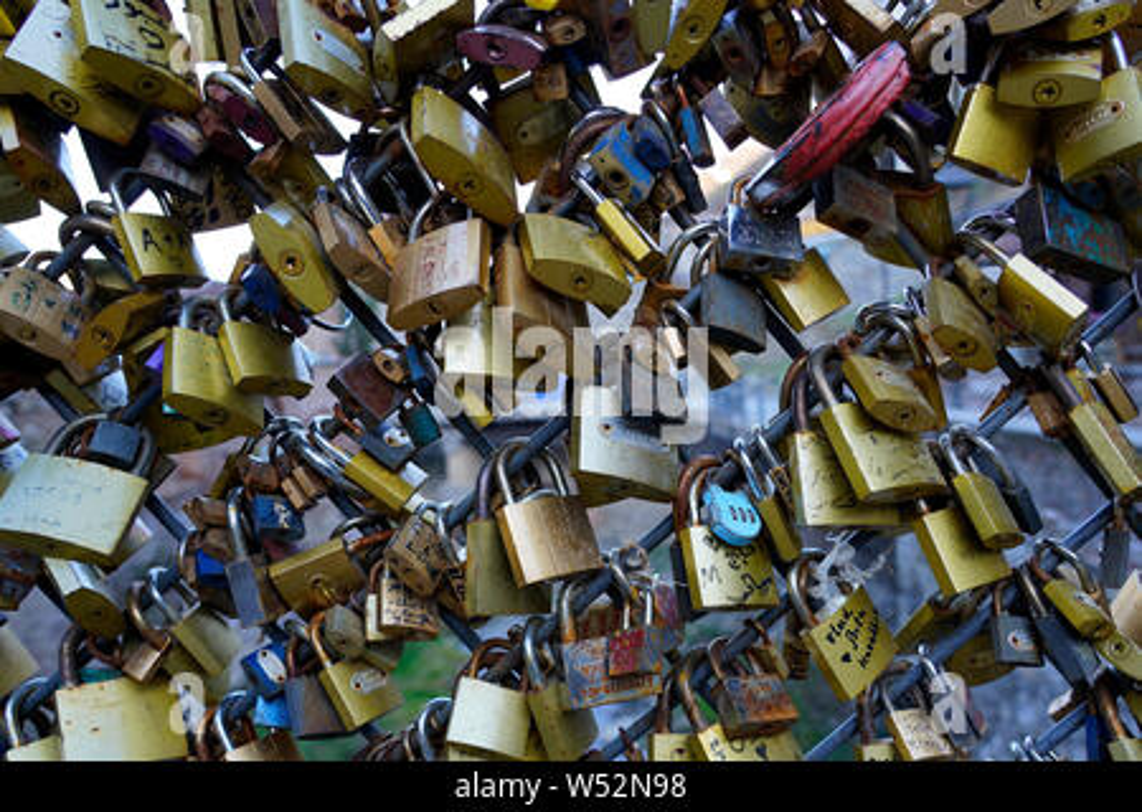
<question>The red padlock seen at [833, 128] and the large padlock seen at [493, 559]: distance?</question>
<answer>About 0.247 metres.</answer>
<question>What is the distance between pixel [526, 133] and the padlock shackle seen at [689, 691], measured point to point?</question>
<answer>About 0.280 metres.</answer>
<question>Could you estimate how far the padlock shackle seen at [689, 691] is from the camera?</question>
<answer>About 0.811 metres.</answer>
